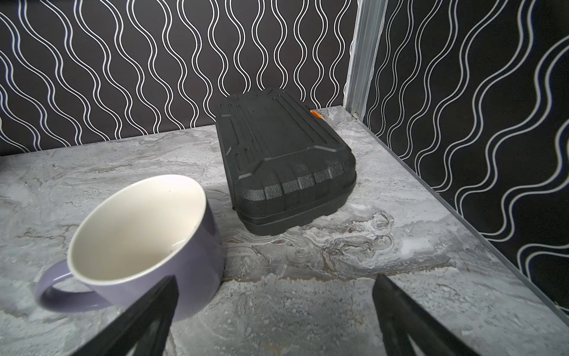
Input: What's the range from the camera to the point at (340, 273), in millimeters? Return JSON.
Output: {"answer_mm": 188}
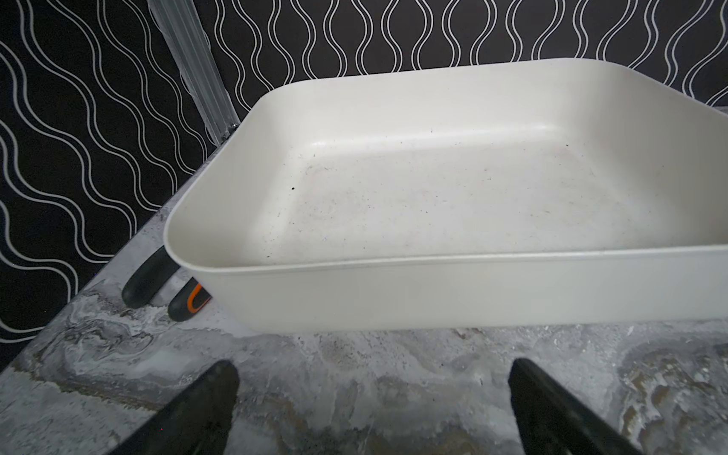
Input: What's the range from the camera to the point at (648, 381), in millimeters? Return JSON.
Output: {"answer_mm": 151}
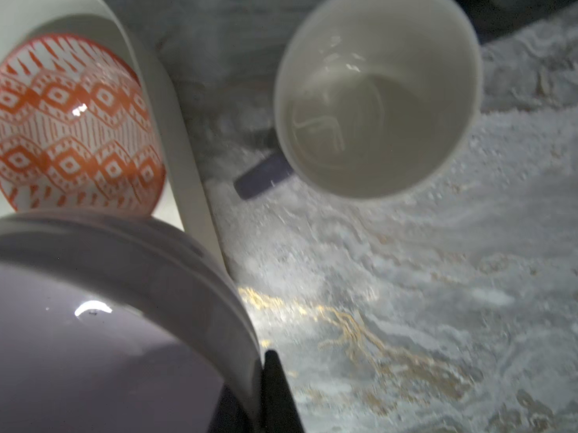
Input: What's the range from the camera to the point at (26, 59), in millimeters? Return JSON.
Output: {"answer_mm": 135}
